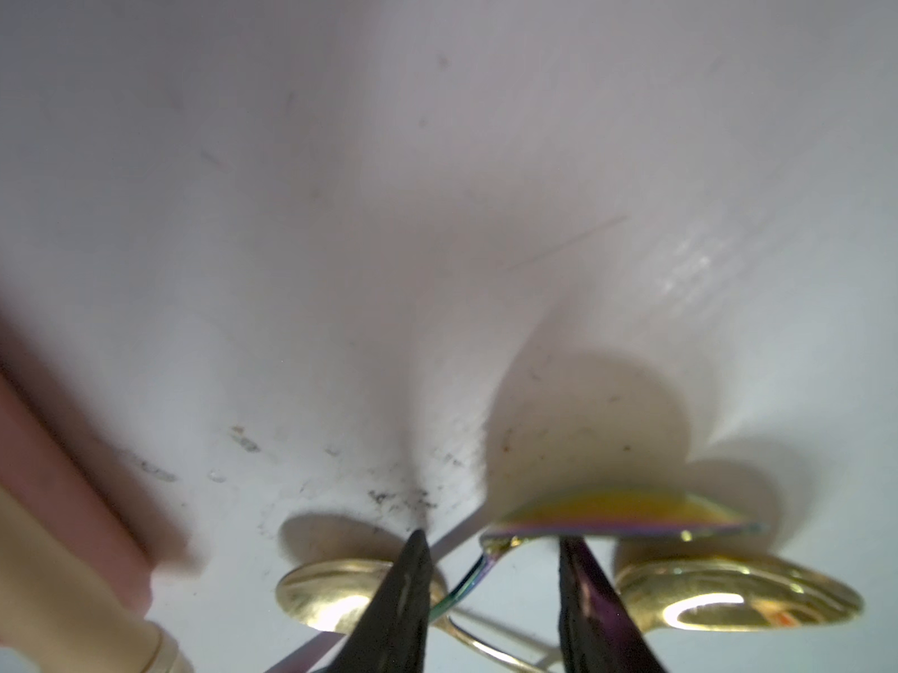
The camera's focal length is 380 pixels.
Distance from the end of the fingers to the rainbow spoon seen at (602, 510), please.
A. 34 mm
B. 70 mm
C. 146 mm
A.
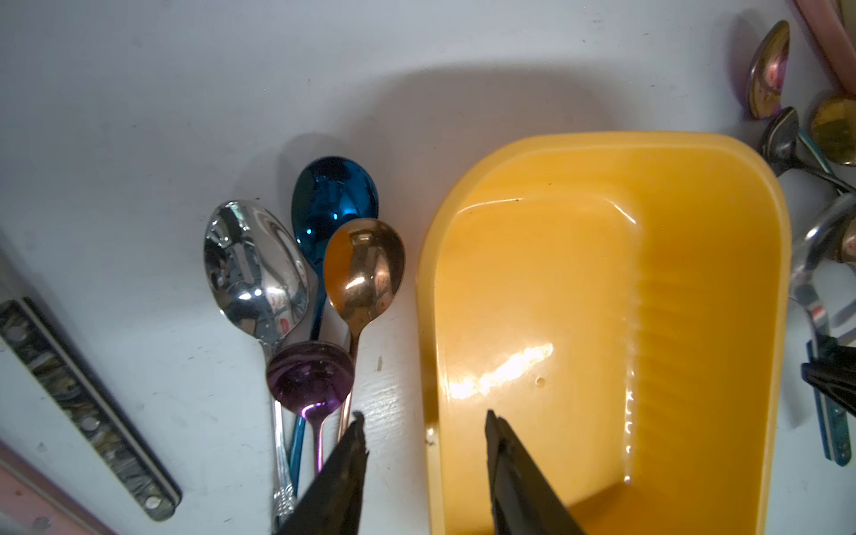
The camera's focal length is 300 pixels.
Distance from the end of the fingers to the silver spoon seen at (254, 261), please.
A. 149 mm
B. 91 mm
B.
